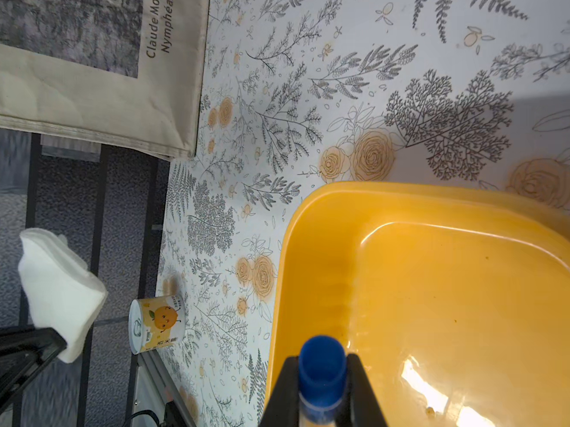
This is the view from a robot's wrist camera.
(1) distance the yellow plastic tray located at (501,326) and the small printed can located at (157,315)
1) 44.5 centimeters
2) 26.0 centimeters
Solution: 1
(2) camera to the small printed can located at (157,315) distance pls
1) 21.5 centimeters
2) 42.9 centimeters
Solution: 2
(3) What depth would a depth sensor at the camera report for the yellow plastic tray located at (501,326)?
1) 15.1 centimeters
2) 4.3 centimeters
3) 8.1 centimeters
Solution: 1
